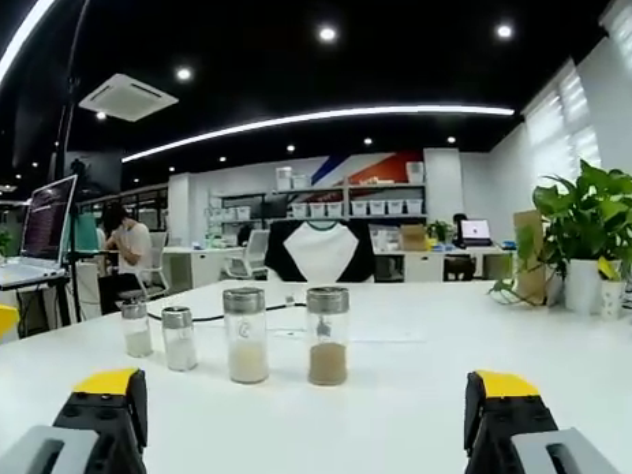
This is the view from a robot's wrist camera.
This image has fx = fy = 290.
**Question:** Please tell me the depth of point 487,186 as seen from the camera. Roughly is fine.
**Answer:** 4685 millimetres

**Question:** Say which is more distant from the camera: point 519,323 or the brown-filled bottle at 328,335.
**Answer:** point 519,323

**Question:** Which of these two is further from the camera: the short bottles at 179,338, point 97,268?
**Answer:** point 97,268

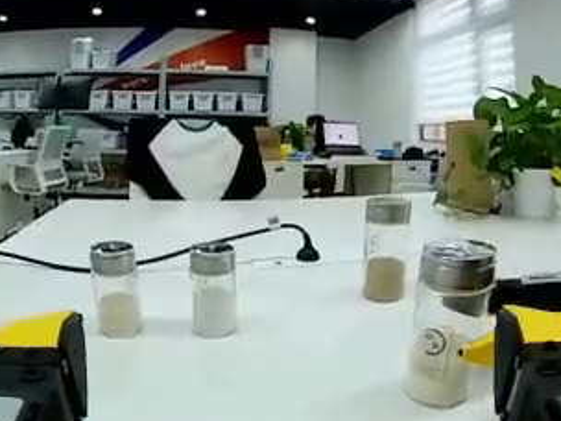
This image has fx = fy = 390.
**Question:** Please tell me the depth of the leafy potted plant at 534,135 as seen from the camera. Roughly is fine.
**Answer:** 746 millimetres

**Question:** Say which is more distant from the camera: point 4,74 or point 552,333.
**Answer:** point 4,74

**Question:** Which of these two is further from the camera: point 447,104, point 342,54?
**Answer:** point 342,54

